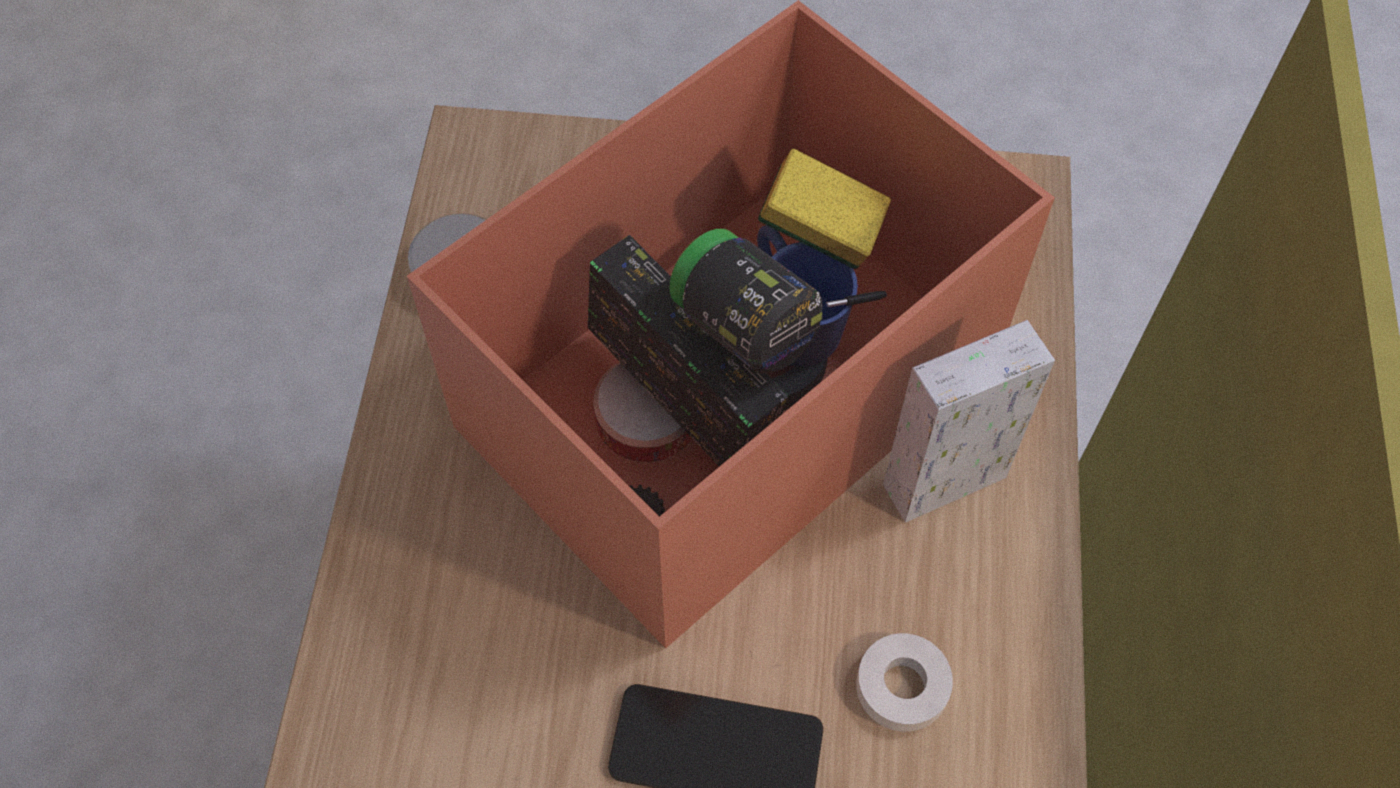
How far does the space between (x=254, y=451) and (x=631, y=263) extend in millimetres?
1055

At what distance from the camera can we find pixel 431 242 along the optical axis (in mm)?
1247

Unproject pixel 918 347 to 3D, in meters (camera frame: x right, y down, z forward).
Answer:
(0.157, -0.033, 1.049)

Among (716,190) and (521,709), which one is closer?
(521,709)

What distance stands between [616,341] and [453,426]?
15.9cm

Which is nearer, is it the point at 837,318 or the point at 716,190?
the point at 837,318

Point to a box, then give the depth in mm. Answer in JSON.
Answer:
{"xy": [677, 354], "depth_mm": 1071}

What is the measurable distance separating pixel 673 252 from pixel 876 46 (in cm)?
120.6

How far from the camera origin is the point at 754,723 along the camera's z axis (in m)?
1.07

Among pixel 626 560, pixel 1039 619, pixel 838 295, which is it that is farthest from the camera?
pixel 838 295

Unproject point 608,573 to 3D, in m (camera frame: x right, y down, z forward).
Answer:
(-0.069, 0.135, 1.096)

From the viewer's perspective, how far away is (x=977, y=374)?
1007 mm

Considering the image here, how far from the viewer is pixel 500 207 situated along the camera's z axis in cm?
130.8

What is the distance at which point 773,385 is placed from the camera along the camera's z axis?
3.492 feet

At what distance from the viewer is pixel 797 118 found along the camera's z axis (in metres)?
1.23

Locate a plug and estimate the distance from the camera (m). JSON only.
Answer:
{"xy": [858, 299], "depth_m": 1.127}

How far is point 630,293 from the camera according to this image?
3.571 ft

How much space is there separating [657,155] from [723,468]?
0.31m

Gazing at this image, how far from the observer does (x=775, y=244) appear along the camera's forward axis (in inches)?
45.72
